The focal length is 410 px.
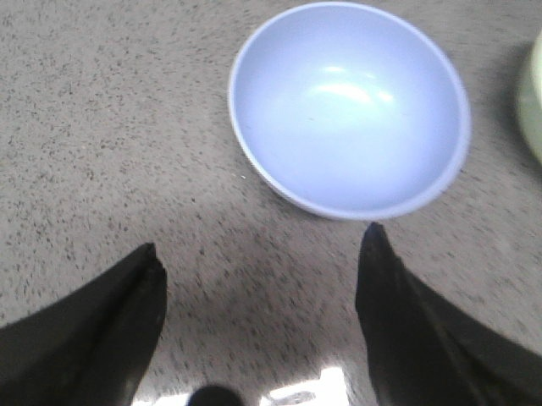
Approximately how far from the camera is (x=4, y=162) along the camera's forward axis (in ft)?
0.852

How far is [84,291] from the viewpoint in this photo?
3.32 inches

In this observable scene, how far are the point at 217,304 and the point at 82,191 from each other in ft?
0.354

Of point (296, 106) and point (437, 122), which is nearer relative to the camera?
point (437, 122)

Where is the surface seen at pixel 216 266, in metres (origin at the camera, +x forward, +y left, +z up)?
(0.247, 0.033, -0.049)

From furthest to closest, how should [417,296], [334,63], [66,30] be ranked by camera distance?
[66,30], [334,63], [417,296]

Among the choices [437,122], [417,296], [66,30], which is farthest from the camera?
[66,30]

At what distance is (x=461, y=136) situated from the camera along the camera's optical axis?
0.746ft

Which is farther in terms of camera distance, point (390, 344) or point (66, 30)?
point (66, 30)

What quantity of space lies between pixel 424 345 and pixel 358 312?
34 mm

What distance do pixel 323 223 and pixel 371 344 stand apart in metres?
0.160

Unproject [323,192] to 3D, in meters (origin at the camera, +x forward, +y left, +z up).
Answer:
(0.261, -0.032, -0.005)

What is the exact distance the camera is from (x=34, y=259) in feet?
0.792

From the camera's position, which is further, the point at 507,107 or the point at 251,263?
the point at 507,107

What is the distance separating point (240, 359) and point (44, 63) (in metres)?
0.232

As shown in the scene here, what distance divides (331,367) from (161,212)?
0.134 meters

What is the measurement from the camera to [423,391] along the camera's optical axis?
8.0 cm

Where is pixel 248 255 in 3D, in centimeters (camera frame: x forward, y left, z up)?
(25.1, 1.4, -4.3)

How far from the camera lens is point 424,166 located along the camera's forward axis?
0.242 metres

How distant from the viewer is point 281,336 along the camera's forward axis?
237 mm

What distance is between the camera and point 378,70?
0.273 metres

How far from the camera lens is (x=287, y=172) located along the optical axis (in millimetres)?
266
